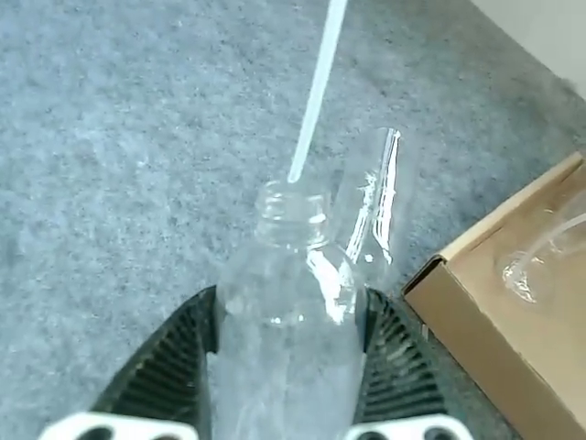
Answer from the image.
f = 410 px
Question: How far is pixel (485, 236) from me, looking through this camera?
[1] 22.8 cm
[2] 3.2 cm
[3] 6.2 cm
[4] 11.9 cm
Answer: [1]

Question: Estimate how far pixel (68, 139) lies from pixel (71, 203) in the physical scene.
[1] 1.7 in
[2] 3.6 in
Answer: [1]

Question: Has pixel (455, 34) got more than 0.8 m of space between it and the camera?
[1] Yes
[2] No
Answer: [2]

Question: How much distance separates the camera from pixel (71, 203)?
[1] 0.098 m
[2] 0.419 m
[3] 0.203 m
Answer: [3]

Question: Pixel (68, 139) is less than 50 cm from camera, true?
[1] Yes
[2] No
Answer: [1]

